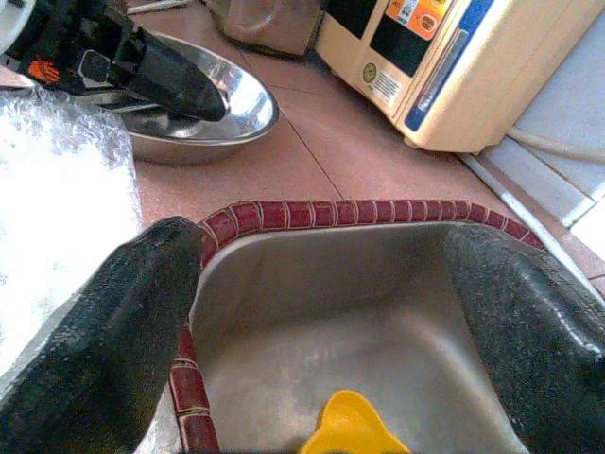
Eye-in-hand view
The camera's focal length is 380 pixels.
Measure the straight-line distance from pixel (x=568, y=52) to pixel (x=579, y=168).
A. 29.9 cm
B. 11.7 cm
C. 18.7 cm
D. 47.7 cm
B
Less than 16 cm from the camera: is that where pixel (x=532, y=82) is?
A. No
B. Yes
A
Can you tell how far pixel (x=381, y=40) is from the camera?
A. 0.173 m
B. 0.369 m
B
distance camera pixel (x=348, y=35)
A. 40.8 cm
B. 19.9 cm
A
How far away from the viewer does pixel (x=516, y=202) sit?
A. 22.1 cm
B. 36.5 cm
B
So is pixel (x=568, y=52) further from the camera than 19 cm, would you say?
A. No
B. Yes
B
